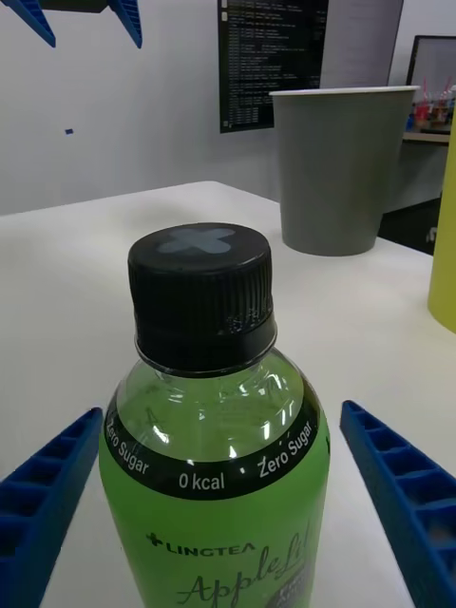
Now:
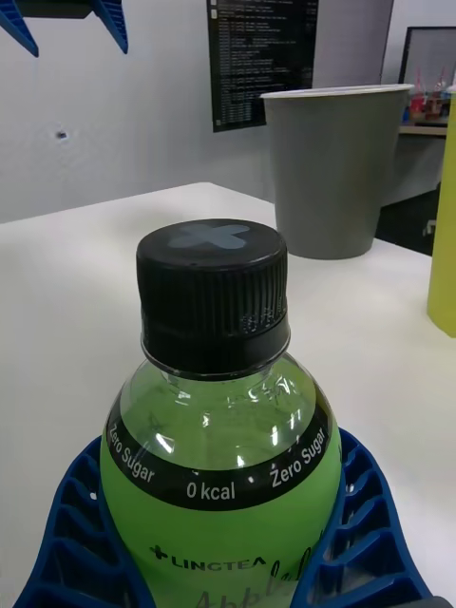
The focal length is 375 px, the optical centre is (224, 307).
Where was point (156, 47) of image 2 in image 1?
[166, 48]
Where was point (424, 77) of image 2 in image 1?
[430, 86]
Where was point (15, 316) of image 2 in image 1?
[23, 302]
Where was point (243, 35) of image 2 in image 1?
[252, 41]
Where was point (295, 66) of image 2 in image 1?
[303, 70]
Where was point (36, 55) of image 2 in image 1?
[53, 45]
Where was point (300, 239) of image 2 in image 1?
[304, 236]
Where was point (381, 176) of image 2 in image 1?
[385, 176]
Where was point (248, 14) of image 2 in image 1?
[258, 21]
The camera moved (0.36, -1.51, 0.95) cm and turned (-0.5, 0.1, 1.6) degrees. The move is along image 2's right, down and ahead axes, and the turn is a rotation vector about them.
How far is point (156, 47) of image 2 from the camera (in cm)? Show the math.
In image 1: (166, 48)
Lens distortion: too large to triangulate
Depth by eye ≈ 162.5 cm
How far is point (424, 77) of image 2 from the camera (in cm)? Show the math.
In image 1: (430, 86)
Lens distortion: too large to triangulate
Depth by eye ≈ 236.7 cm
